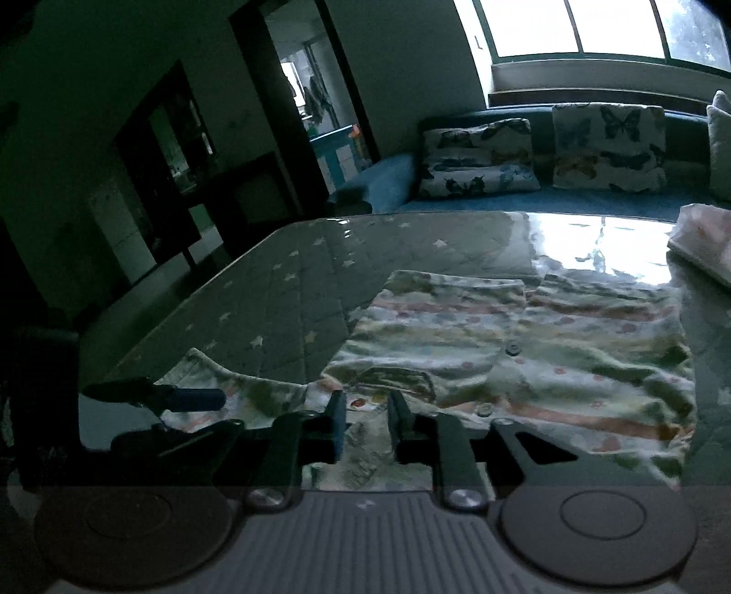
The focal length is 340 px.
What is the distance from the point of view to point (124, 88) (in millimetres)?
2528

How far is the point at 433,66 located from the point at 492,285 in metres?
1.832

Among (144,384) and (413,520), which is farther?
(144,384)

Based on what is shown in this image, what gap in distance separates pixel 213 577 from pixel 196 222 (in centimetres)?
473.1

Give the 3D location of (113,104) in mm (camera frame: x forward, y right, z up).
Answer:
(2688, -3124, 2621)

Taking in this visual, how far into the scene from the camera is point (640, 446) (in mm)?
157

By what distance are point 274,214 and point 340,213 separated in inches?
64.51

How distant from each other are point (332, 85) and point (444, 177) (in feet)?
9.824

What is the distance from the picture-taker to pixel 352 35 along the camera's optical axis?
155.7cm

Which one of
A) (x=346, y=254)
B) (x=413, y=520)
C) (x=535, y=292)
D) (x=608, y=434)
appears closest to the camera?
(x=413, y=520)

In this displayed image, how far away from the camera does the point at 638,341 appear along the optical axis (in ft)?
0.725

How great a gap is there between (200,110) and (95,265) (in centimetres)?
216.0

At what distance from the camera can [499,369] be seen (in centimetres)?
25.6

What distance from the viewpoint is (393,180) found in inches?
60.48

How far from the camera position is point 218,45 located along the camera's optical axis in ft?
6.461

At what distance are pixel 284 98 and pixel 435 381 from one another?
2.835 metres

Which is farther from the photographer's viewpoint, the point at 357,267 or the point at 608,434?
the point at 357,267

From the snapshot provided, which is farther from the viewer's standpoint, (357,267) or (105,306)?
(105,306)

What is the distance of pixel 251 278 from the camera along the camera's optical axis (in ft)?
1.918

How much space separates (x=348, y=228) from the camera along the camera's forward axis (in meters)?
0.627

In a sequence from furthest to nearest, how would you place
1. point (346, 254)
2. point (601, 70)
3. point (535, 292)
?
point (601, 70) > point (346, 254) > point (535, 292)

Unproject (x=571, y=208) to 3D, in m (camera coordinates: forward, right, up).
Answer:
(1.135, 0.830, 0.434)

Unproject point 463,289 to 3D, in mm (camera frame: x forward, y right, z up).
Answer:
(357, 107, 29)
